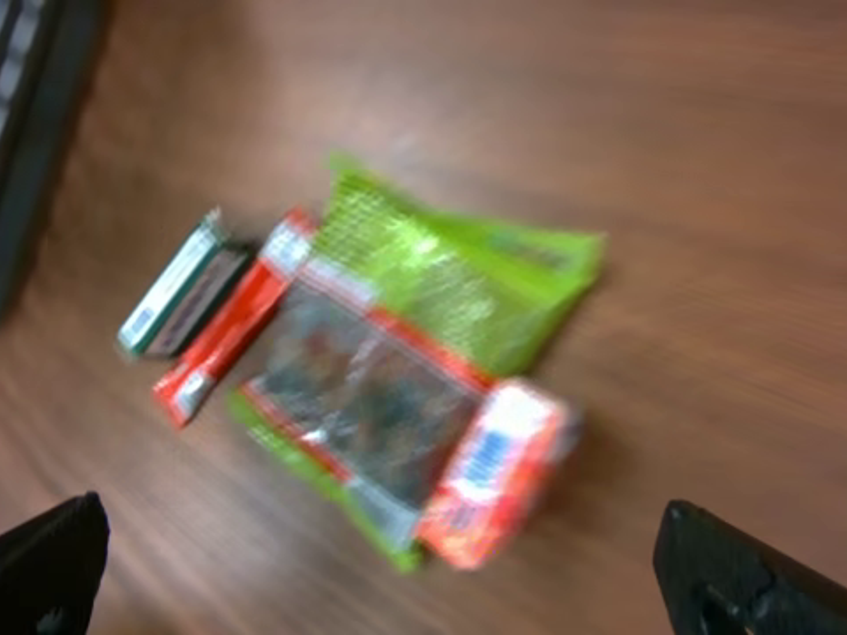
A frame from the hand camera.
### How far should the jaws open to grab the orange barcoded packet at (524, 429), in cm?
About 3.5cm.

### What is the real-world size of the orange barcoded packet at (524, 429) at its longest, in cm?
About 7.4cm.

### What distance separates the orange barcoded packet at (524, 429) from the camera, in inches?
About 8.4in.

